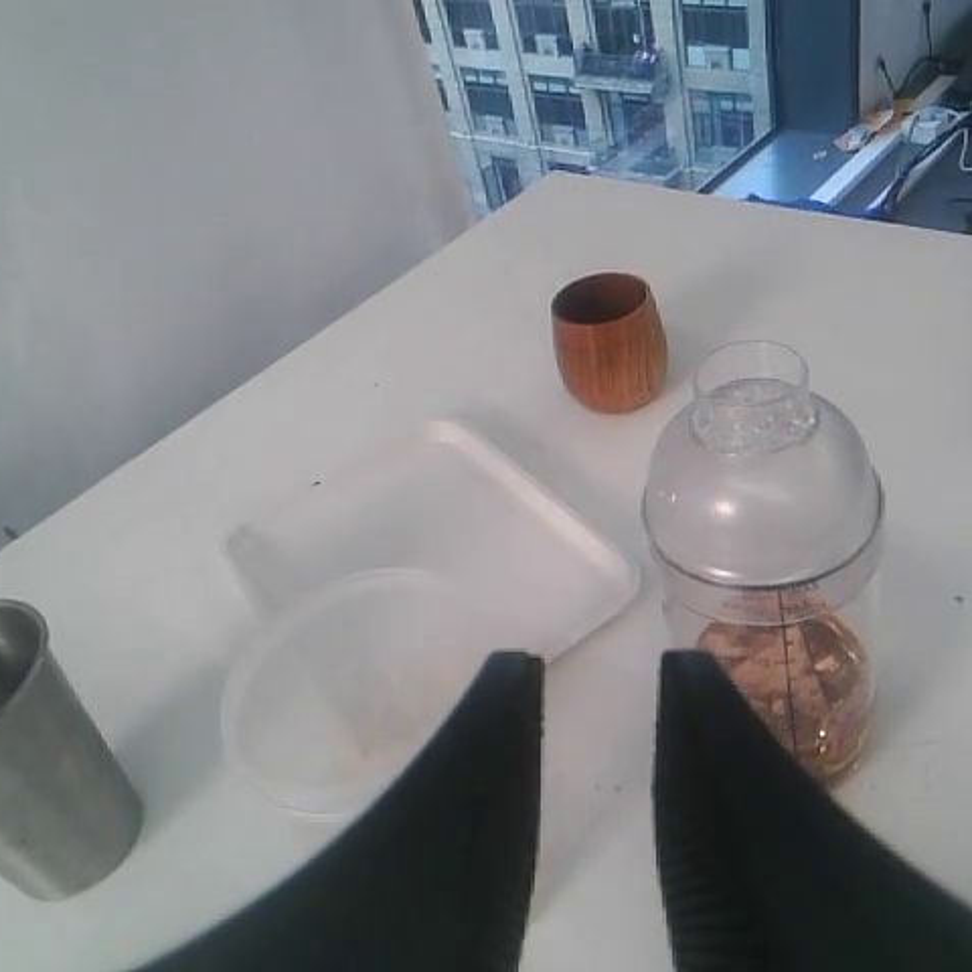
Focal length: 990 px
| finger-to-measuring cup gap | 0.251 m |
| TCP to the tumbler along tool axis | 0.236 m |
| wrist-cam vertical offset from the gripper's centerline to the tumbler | 0.189 m down |
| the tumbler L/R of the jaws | Left |
